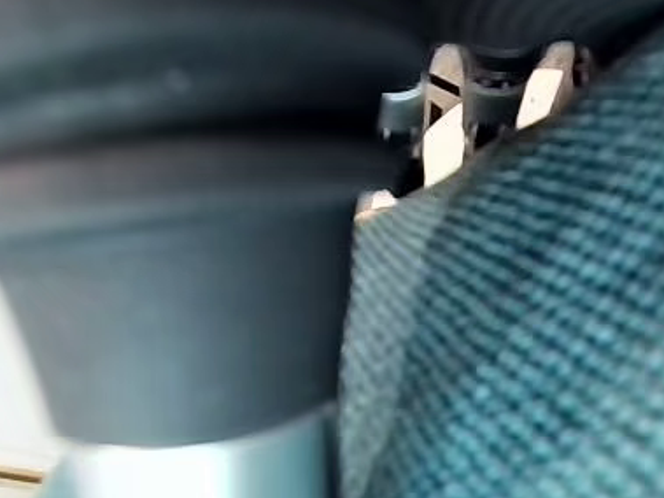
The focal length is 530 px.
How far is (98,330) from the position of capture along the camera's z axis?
0.219 ft

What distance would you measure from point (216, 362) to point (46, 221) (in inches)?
0.93

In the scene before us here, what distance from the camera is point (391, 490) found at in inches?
3.93

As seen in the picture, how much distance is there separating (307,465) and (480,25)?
73 millimetres

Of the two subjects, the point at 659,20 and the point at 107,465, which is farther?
the point at 659,20

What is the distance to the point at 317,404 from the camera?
0.240 feet

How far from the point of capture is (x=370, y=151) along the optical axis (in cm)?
6.4

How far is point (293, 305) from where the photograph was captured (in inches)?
2.69

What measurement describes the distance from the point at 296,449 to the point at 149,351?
24 mm

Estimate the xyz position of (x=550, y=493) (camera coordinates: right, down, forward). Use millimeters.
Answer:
(37, 42, 82)

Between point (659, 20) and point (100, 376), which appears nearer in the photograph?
point (100, 376)

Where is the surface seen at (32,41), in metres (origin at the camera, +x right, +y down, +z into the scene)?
(-0.029, -0.020, 0.059)

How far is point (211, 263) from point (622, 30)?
8.1 cm

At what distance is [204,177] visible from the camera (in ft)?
0.197

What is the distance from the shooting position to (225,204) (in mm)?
61

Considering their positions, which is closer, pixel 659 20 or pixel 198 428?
pixel 198 428

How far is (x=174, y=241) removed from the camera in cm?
6.2

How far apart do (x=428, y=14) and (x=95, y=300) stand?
0.179 feet

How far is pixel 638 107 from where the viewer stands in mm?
90

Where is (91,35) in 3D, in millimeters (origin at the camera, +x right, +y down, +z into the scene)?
(-23, -21, 59)
